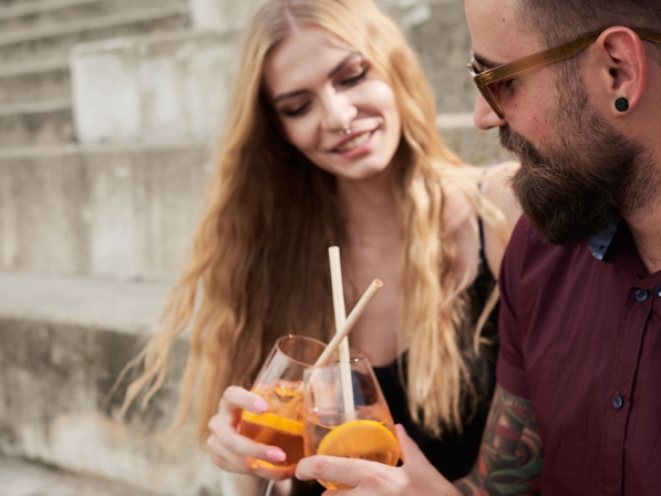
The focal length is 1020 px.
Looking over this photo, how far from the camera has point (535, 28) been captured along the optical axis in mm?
1333

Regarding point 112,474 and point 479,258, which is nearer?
point 479,258

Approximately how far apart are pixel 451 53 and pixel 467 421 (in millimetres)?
1385

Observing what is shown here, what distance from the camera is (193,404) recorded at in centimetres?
270

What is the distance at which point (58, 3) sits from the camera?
6281 millimetres

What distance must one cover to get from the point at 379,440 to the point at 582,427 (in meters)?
0.29

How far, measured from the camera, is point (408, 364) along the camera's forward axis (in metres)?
2.06

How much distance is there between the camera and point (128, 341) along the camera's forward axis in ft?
9.38

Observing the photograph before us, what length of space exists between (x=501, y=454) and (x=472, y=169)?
784 mm

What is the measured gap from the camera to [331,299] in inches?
87.7

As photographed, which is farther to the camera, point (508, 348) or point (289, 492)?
point (289, 492)

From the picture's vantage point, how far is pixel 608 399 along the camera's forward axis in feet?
4.59

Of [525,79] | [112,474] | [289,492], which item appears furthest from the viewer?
[112,474]

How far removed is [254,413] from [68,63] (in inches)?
164

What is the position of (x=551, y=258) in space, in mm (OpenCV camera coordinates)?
(333, 16, 1555)

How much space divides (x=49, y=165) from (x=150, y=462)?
5.03 ft

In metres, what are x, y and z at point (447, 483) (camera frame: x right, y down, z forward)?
(0.17, 0.33, 1.45)

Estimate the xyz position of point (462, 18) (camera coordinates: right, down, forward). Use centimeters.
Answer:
(38, -67, 302)

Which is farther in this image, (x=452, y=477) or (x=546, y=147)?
(x=452, y=477)

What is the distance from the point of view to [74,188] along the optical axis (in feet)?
12.7

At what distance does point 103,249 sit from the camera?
382 cm

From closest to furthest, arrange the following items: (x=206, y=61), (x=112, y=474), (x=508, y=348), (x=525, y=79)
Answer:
(x=525, y=79) < (x=508, y=348) < (x=112, y=474) < (x=206, y=61)

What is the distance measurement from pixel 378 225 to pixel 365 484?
0.97m
